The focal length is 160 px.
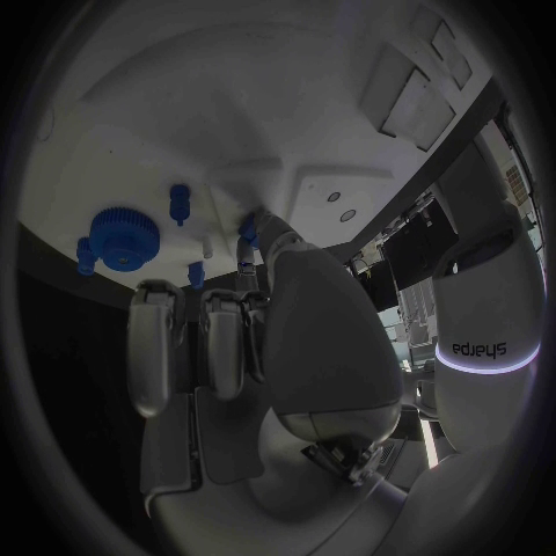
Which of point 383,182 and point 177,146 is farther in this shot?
point 383,182

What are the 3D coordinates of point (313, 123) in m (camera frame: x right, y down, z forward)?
(0.023, -0.073, 0.074)

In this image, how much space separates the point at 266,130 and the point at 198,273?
14.4 centimetres

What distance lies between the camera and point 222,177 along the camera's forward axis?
0.283 ft

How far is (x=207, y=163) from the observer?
0.257 ft

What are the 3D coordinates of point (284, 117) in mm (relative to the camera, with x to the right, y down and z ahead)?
(6, -70, 68)

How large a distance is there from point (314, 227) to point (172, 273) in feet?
0.614

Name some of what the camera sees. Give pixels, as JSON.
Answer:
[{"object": "blue gear", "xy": [124, 235]}]

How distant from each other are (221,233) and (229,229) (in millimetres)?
16

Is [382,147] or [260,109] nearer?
[260,109]

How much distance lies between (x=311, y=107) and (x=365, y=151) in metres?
0.063

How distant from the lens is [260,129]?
71mm

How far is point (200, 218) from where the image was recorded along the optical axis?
0.378 ft

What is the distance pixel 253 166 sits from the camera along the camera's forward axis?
9.0 centimetres

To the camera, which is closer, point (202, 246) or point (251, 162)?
point (251, 162)

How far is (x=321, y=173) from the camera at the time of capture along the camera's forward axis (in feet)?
0.350

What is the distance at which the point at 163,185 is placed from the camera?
3.02 inches

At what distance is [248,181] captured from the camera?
96 millimetres
